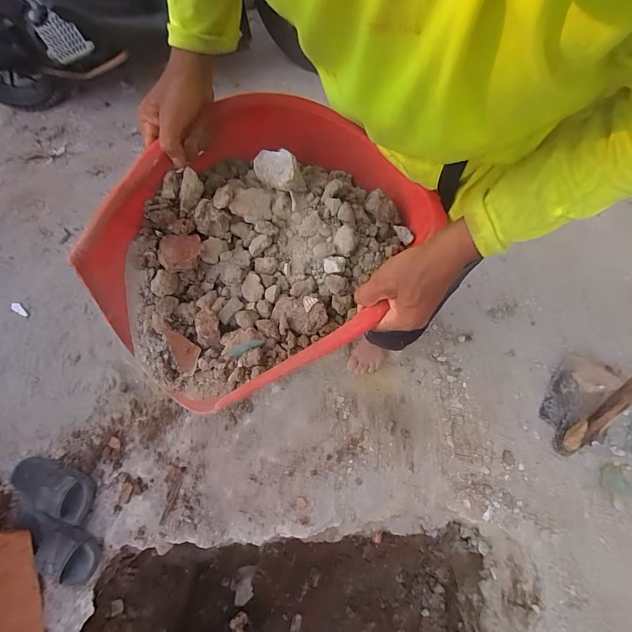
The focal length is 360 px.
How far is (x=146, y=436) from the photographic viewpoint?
1.05 meters

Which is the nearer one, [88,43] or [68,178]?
[88,43]

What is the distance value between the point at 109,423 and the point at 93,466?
121mm

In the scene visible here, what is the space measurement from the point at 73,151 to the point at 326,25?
151.4cm

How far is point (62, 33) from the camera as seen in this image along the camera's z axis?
1.15 meters

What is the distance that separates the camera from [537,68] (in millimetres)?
187

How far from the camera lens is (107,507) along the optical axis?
0.94m

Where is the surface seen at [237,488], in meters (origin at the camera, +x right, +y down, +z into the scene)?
(-0.213, 0.468, 0.975)

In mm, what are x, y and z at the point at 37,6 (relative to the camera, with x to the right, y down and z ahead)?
(-827, -918, 1064)

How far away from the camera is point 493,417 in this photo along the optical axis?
1.01 m

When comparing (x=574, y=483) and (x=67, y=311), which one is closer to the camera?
(x=574, y=483)

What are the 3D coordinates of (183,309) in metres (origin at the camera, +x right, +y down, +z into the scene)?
(-0.165, -0.008, 0.445)

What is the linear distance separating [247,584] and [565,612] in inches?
40.42

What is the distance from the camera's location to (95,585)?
90.8 cm

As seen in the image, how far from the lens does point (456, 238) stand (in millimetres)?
333

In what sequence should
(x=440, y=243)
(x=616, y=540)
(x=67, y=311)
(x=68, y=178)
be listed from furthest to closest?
(x=68, y=178)
(x=67, y=311)
(x=616, y=540)
(x=440, y=243)

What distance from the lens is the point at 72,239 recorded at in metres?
1.25

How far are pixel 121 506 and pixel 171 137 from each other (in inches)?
37.51

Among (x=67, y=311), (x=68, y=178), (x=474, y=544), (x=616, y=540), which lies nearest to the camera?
(x=616, y=540)

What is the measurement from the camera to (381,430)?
1.04 m

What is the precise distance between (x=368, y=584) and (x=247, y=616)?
45.7 cm

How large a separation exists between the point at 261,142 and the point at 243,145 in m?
0.03
